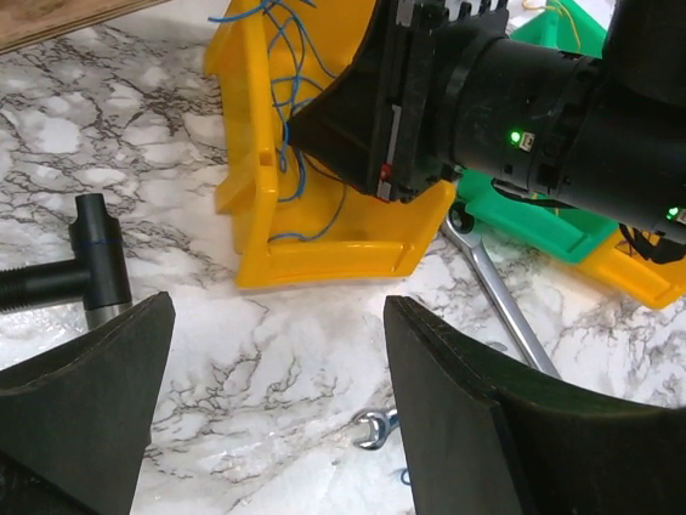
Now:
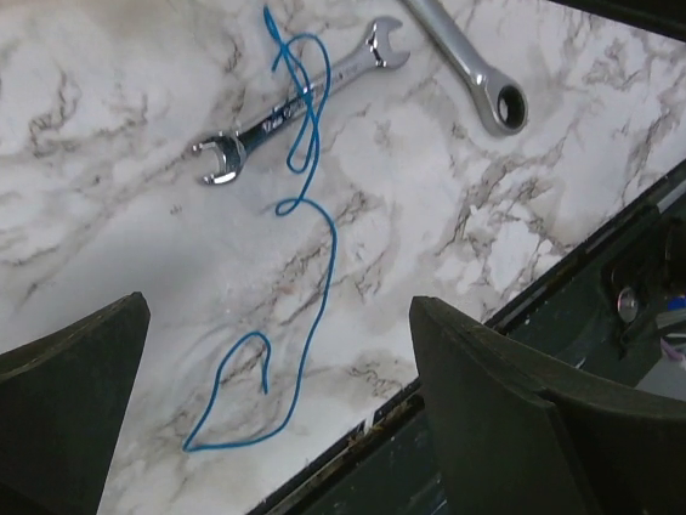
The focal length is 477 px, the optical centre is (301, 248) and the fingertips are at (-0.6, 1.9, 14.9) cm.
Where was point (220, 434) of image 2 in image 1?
out of view
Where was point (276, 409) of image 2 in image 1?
out of view
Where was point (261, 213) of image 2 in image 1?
[389, 475]
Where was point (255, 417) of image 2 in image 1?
out of view
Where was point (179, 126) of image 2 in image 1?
[351, 402]
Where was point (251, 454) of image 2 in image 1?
out of view
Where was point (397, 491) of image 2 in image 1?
out of view
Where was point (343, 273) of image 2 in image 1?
out of view
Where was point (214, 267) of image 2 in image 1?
[349, 513]
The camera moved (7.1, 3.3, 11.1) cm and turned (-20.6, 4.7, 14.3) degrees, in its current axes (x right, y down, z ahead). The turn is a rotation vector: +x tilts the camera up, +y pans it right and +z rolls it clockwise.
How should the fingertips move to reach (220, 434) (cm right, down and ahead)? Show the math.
Same point in image 1: out of view, so can't triangulate
Estimated depth ~ 22.7 cm
Right of the camera = (x - centre x) * depth / focal length = (220 - 301) * 22.7 / 477 = -3.9 cm
Down from the camera = (y - centre y) * depth / focal length = (434 - 248) * 22.7 / 477 = 8.9 cm
From the fingertips = (right, down, depth) - fingertips = (-3.9, 8.9, 22.7) - (-0.6, 1.9, 14.9) = (-3.3, 7.0, 7.8) cm
Is that point where the fingertips would close? no
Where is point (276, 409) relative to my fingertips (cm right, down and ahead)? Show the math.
Same point in image 1: out of view, so can't triangulate
Estimated depth ~ 24.1 cm
Right of the camera = (x - centre x) * depth / focal length = (276 - 301) * 24.1 / 477 = -1.3 cm
Down from the camera = (y - centre y) * depth / focal length = (409 - 248) * 24.1 / 477 = 8.1 cm
From the fingertips = (right, down, depth) - fingertips = (-1.3, 8.1, 24.1) - (-0.6, 1.9, 14.9) = (-0.7, 6.2, 9.2) cm
Is that point where the fingertips would close? no
